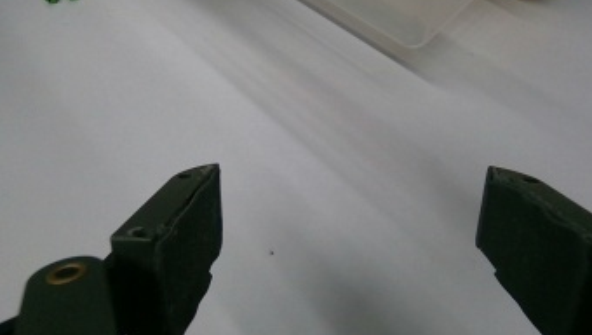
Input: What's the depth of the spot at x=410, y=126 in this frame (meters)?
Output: 0.162
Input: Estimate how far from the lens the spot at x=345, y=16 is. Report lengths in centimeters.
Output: 19.9
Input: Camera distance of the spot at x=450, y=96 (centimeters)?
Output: 16.7
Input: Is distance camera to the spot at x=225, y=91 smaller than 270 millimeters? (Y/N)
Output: Y
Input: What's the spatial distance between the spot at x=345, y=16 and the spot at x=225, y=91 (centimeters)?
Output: 7.6
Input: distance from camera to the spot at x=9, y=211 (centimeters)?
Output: 16.9
